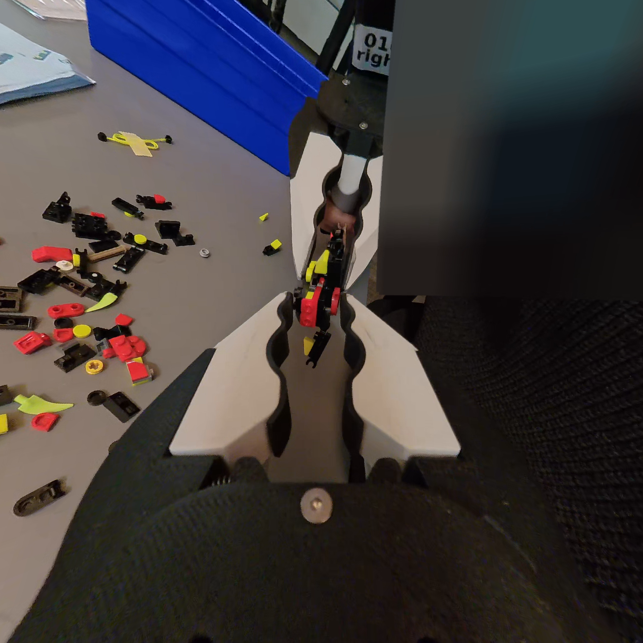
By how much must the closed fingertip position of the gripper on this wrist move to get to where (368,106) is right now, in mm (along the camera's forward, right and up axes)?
(36, 33, 136)

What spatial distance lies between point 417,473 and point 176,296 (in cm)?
20.2

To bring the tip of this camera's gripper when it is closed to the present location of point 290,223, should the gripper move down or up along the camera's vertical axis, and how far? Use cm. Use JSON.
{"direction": "up", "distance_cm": 11.1}

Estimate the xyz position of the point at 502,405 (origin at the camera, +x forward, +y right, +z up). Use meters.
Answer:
(0.171, 0.115, -0.053)

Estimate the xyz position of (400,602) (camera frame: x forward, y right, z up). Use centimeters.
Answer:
(4.0, 1.2, -4.1)

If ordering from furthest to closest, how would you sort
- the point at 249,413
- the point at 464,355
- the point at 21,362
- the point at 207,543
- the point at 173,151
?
1. the point at 173,151
2. the point at 464,355
3. the point at 21,362
4. the point at 249,413
5. the point at 207,543

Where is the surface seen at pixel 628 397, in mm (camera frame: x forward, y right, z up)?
(121, 137, -34)

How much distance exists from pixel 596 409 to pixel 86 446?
250 mm

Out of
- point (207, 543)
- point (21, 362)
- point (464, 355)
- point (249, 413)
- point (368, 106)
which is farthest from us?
point (464, 355)

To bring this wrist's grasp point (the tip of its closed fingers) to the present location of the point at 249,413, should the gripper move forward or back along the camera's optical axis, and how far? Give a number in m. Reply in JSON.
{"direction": "back", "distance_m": 0.081}

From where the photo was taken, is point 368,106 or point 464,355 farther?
point 464,355

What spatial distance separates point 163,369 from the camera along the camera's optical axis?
17.2 cm

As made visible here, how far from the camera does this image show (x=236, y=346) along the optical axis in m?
0.095

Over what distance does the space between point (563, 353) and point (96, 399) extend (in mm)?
258

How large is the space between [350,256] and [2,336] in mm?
190

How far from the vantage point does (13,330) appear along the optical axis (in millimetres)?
144

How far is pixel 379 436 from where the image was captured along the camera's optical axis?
0.067 m

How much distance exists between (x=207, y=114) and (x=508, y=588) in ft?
1.589

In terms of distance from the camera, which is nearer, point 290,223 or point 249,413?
point 249,413

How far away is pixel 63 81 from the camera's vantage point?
25.5 cm

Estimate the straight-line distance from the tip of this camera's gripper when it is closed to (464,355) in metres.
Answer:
0.135

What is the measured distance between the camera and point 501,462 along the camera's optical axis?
6.1 centimetres

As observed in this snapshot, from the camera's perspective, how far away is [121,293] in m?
0.183

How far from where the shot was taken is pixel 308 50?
4.810 m

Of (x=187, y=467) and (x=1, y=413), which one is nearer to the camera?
(x=187, y=467)

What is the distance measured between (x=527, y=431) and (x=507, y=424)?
0.45 inches

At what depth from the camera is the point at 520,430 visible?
15.4 centimetres
